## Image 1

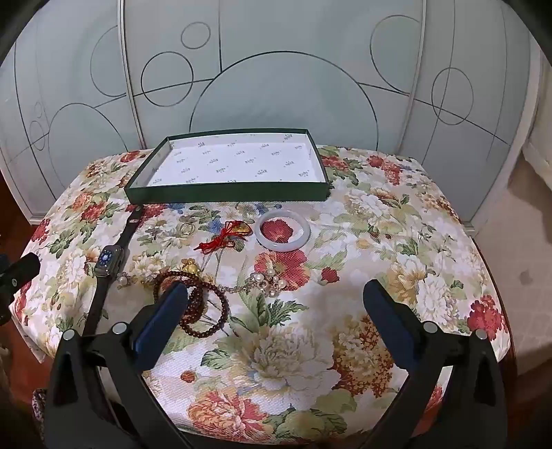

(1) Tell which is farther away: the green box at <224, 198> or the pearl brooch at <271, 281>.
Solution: the green box
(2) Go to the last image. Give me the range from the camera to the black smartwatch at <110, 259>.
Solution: 0.207 metres
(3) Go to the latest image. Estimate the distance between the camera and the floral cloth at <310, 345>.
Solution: 0.175 metres
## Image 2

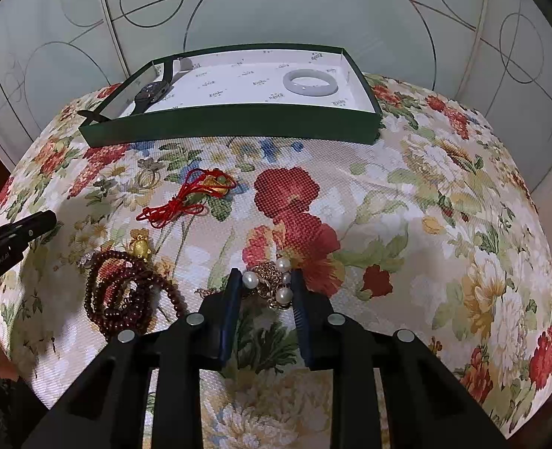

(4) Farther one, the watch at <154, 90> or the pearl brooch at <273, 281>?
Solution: the watch
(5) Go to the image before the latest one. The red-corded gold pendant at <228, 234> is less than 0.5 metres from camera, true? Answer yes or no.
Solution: yes
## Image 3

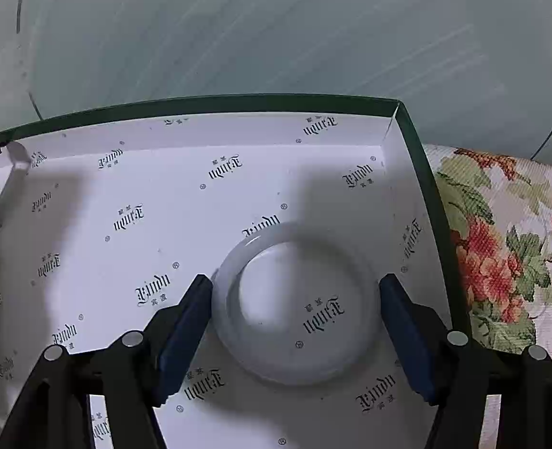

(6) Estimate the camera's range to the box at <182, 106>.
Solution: 0.139 metres
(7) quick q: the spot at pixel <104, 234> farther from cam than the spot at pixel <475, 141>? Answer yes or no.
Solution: no
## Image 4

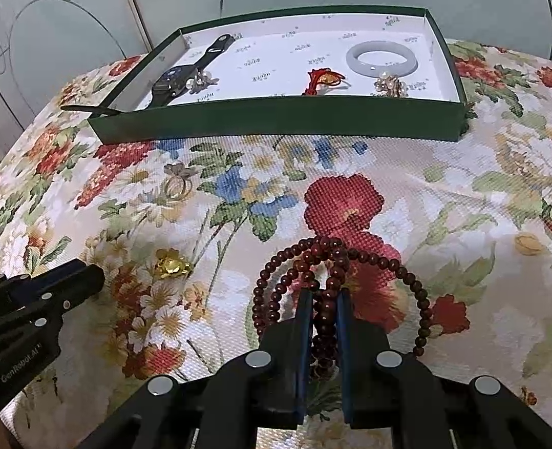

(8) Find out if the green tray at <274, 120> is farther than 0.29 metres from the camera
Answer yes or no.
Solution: no
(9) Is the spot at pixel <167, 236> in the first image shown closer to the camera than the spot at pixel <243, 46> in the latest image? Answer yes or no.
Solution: yes
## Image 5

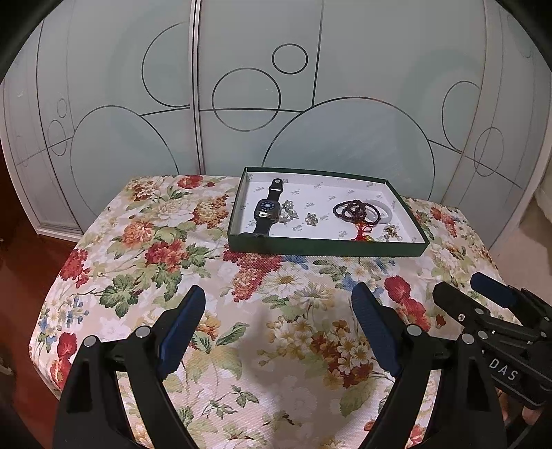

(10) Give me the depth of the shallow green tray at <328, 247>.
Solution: 0.293 metres
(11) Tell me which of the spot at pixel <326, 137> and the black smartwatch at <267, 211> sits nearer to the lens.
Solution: the black smartwatch at <267, 211>
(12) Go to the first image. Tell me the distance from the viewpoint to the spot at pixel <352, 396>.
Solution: 0.135 metres
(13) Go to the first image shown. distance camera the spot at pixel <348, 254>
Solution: 0.250 metres
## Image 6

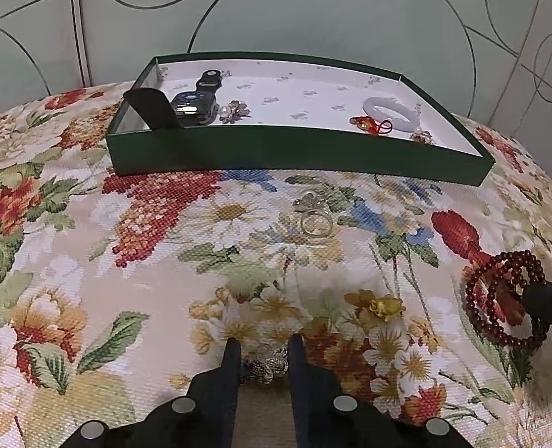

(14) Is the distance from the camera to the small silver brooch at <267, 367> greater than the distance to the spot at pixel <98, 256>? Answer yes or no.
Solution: no
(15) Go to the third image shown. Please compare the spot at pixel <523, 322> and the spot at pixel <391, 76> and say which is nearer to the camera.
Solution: the spot at pixel <523, 322>
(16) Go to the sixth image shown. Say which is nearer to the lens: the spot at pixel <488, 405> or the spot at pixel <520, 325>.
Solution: the spot at pixel <488, 405>
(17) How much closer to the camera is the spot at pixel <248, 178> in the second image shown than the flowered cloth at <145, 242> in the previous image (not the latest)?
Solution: 0.127 metres
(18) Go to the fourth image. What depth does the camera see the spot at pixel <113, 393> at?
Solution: 0.146 metres
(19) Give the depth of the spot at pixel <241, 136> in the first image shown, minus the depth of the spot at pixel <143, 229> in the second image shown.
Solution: 0.290 metres
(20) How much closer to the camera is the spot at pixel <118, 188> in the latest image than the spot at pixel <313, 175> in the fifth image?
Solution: 0.254 metres
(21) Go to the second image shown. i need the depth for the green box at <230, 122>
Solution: 0.185 metres
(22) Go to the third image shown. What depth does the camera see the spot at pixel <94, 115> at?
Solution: 0.138 metres
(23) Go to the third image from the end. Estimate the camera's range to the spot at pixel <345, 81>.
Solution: 0.259 metres
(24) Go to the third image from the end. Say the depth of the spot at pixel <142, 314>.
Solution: 0.171 metres
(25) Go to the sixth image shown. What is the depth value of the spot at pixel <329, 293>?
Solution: 0.150 metres
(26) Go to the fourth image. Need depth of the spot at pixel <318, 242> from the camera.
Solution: 0.146 metres
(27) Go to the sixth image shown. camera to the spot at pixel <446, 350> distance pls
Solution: 0.133 metres
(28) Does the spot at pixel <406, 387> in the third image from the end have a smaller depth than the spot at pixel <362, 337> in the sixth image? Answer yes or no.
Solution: yes
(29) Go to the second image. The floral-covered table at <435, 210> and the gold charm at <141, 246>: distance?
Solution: 0.224 metres
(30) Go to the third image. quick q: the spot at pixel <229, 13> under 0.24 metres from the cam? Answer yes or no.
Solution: yes
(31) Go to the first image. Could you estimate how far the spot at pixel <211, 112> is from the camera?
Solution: 0.450 metres
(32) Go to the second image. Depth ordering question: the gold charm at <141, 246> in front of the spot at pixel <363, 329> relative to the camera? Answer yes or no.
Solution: no
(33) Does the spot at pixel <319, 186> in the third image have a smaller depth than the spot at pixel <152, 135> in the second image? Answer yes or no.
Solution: yes
